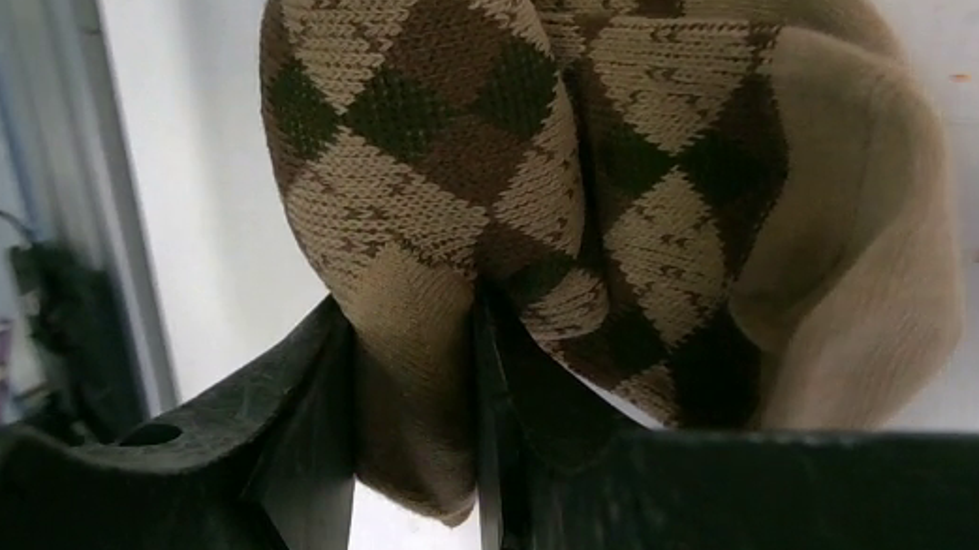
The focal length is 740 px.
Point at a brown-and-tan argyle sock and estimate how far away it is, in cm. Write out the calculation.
Pixel: (652, 121)
Edge pixels: (308, 255), (932, 112)
Span in pixels = √((932 - 308)² + (255 - 112)²) = 640 px
True span ≈ 9.0 cm
Distance = focal length × true span / span in pixels = 740 × 9.0 / 640 = 10.4 cm
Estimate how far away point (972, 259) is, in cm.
11.2
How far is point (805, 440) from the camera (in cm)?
3.4
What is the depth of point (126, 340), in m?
0.297
